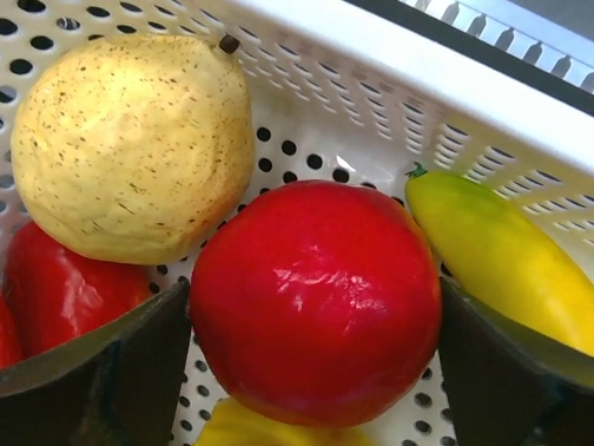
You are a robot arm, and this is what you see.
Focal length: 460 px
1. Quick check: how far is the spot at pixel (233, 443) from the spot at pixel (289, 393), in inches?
Straight line: 2.7 in.
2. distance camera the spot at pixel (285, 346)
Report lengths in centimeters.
The camera is 11.1 cm from the spot at pixel (285, 346).
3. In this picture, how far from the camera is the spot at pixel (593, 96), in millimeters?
Its depth is about 154 mm.
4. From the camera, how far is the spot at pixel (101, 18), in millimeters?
147 mm from the camera.
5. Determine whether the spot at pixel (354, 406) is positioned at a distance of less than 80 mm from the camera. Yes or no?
no
